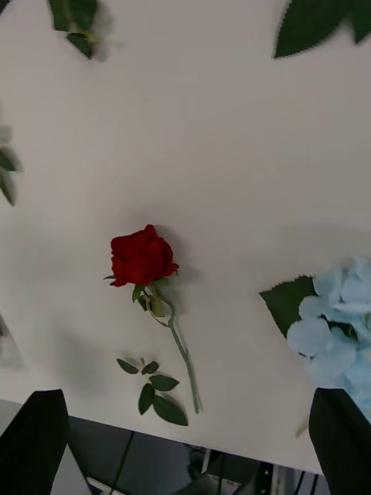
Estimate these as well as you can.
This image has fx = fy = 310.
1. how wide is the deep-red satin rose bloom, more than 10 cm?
no
